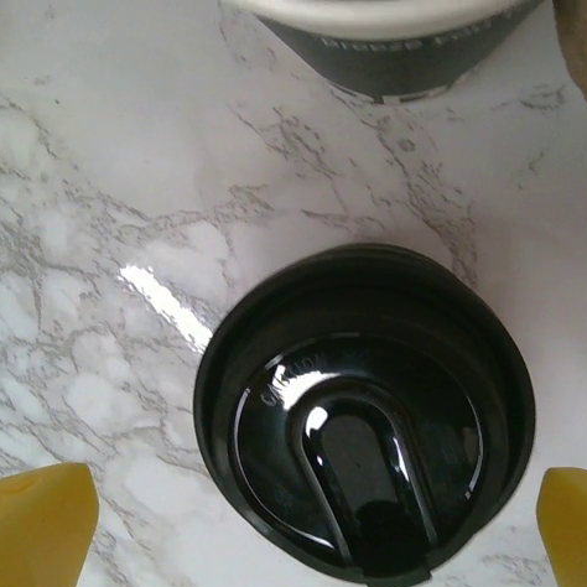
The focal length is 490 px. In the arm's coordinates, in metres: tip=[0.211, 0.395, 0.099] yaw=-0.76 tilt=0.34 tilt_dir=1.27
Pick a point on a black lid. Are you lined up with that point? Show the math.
Black lid: at (365, 403)
Spot straight below the gripper: (332, 443)
Gap right in the picture: about 0.008 m
Gap up in the picture: about 0.010 m
Picture right, in the arm's axes = (cos(yaw), sin(yaw)) = (cos(-0.76), sin(-0.76)) = (0.725, -0.689)
Picture up, in the arm's axes = (-sin(yaw), cos(yaw)) = (0.689, 0.725)
Move = gap right * picture right + gap up * picture up = 0.008 * (0.725, -0.689) + 0.010 * (0.689, 0.725) = (0.013, 0.002) m
Goal = tip + move = (0.211, 0.395) + (0.013, 0.002) = (0.224, 0.397) m
Length of the move = sqrt(0.013^2 + 0.002^2) = 0.013 m
Lined up (within 0.02 m)? 0.013 < 0.02, so yes
